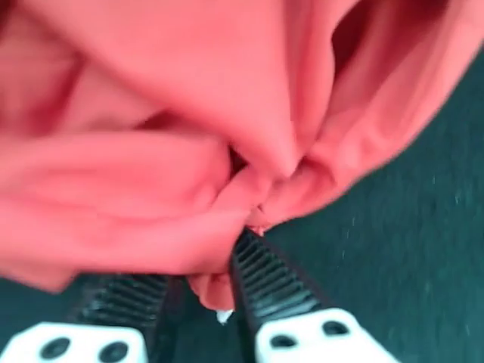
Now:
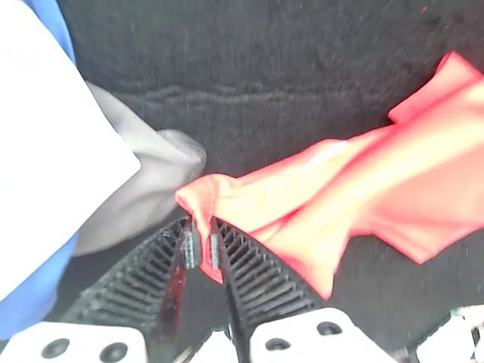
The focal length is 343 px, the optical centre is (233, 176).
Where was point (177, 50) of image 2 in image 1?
out of view
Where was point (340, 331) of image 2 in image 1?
on the gripper
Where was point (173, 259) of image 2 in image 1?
on the gripper
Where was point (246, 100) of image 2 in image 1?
out of view
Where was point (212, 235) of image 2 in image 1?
moved
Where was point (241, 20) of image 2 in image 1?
out of view
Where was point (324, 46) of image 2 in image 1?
hidden
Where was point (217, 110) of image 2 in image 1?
out of view
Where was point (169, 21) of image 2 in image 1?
out of view
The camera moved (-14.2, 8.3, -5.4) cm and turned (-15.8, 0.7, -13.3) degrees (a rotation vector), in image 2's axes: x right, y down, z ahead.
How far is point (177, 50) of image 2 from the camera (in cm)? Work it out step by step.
Match in image 1: out of view, so can't triangulate
Estimated depth ≈ 21.1 cm
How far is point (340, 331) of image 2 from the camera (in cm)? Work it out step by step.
Match in image 1: it moves with the camera, so can't triangulate
Estimated depth ≈ 7.6 cm
